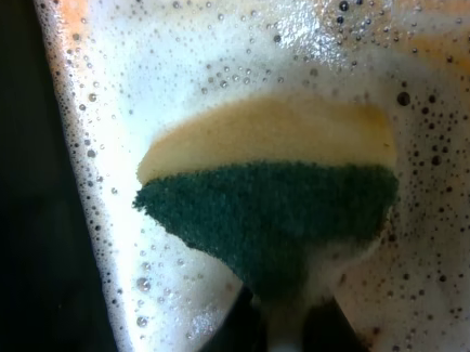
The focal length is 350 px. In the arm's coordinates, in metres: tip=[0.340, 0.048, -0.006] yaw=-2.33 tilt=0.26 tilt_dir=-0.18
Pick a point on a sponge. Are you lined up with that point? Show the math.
Sponge: pixel (266, 183)
Spot straight below the gripper: (283, 284)
Offset right in the picture ≈ -0.001 m
Offset up in the picture ≈ 0.034 m
Picture right, in the arm's axes = (cos(yaw), sin(yaw)) = (cos(-2.33), sin(-2.33)) = (-0.688, -0.725)
Picture up, in the arm's axes = (-sin(yaw), cos(yaw)) = (0.725, -0.688)
Move = offset right × picture right + offset up × picture up = -0.001 × (-0.688, -0.725) + 0.034 × (0.725, -0.688) = (0.025, -0.023) m
Goal = tip + move = (0.340, 0.048) + (0.025, -0.023) = (0.365, 0.025) m
Length of the move = √(0.025² + (-0.023)²) = 0.034 m
Lined up (within 0.02 m)? 0.034 ≥ 0.02, so no
